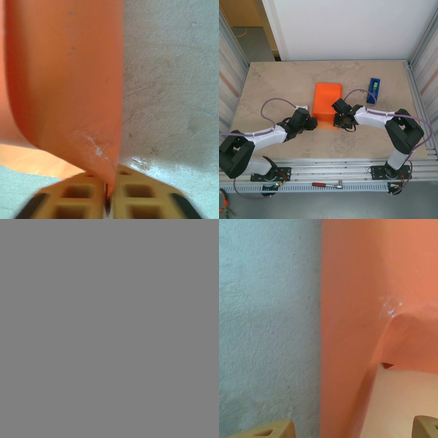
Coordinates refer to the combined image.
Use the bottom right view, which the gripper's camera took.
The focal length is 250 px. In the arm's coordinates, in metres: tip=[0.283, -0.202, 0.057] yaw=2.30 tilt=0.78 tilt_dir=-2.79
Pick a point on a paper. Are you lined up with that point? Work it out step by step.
Paper: pixel (437, 279)
Where the gripper would land if lowered straight down: (350, 428)
Offset right in the image ≈ 0.018 m
Offset up in the image ≈ 0.049 m
Image right, in the arm's axes = (cos(yaw), sin(yaw)) = (cos(2.30), sin(2.30)) = (-0.666, 0.746)
Image up, in the arm's axes = (-sin(yaw), cos(yaw)) = (-0.746, -0.666)
Move = offset right · image right + offset up · image up = 0.018 · (-0.666, 0.746) + 0.049 · (-0.746, -0.666) = (-0.049, -0.019) m
Goal = tip + move = (0.283, -0.202) + (-0.049, -0.019) = (0.234, -0.221) m
Distance to move = √((-0.049)² + (-0.019)²) = 0.053 m
Lined up (within 0.02 m)? 0.053 ≥ 0.02, so no
